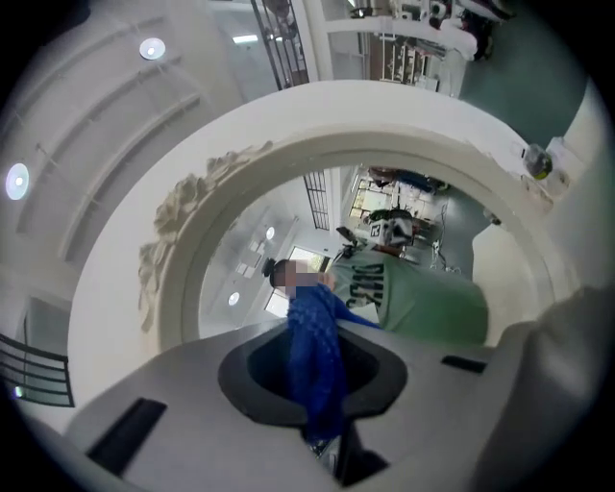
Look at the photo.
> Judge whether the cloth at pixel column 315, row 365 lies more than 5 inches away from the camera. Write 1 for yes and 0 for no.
0
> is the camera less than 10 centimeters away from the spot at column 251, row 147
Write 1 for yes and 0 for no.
0
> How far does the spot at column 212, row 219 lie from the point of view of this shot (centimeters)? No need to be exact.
About 18 centimeters
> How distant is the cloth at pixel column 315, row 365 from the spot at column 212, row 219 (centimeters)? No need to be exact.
About 21 centimeters
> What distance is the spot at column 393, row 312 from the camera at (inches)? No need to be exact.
About 17 inches
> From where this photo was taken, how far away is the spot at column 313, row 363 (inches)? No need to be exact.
About 3 inches
